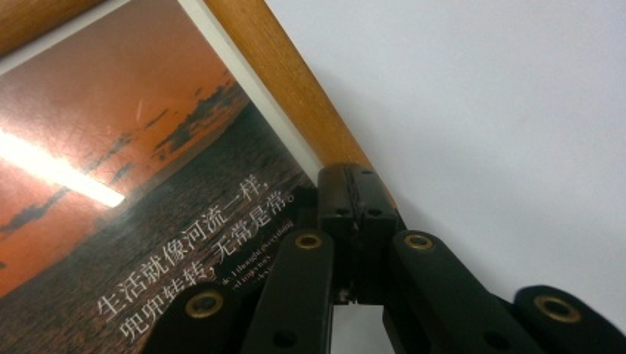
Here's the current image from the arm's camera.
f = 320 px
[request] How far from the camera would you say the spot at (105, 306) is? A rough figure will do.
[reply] ~9 cm
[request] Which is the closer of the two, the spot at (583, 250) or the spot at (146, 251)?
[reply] the spot at (146, 251)
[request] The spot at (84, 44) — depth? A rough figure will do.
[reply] ~9 cm
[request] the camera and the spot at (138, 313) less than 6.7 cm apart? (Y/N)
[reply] N
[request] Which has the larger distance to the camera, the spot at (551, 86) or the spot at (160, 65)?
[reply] the spot at (551, 86)
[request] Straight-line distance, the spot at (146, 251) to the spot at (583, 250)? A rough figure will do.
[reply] ~16 cm
